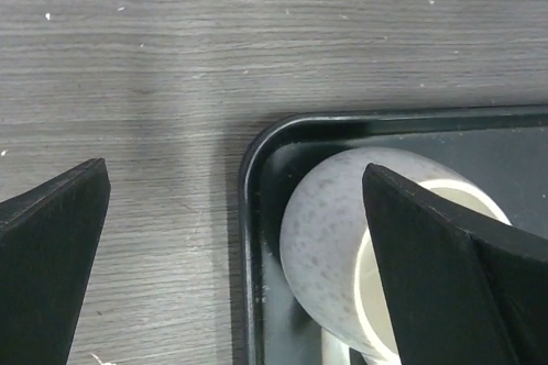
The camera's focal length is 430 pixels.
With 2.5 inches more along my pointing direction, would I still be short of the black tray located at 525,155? yes
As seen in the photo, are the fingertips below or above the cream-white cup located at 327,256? above
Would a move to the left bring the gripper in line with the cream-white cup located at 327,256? no
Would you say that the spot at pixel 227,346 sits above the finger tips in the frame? no
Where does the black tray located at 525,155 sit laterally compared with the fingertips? 0.190 meters to the right
